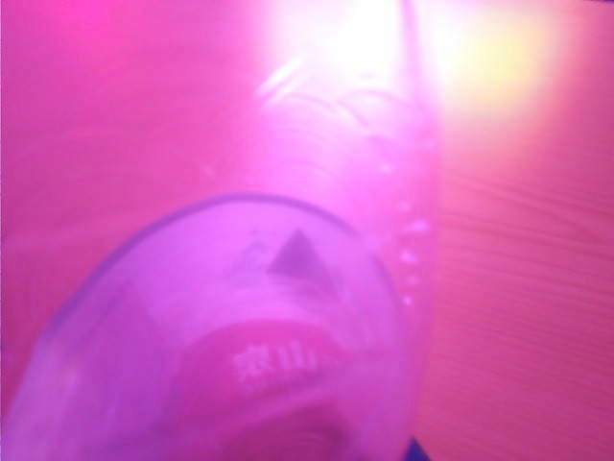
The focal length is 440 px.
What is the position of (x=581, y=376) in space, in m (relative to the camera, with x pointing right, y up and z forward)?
(0.122, -0.066, 0.198)

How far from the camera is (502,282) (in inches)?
9.28

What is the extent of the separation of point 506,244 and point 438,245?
3.9cm

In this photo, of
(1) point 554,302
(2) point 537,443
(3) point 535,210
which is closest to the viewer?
(2) point 537,443

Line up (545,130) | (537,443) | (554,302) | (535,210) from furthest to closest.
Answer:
1. (545,130)
2. (535,210)
3. (554,302)
4. (537,443)

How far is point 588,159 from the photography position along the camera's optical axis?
1.019ft

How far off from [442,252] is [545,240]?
62 mm

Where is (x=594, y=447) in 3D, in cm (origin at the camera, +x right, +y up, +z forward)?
(11.4, -8.8, 17.6)

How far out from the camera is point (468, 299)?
9.02 inches

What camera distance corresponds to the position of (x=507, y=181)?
11.71 inches

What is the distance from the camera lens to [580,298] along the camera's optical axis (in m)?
0.228

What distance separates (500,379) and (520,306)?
0.148 feet

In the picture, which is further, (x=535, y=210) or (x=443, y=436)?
(x=535, y=210)

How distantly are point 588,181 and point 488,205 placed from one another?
7.6 centimetres

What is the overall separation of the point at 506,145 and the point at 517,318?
155 millimetres

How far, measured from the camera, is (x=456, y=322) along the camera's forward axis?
0.219 m

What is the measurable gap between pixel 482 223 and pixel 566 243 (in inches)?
1.86

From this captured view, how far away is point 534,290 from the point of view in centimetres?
23.2

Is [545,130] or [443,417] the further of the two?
[545,130]

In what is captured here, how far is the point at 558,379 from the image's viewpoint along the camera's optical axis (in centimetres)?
19.7

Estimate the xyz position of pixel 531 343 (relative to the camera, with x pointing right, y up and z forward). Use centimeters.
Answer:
(10.4, -5.5, 21.0)

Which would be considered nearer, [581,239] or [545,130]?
[581,239]

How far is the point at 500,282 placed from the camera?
0.236m
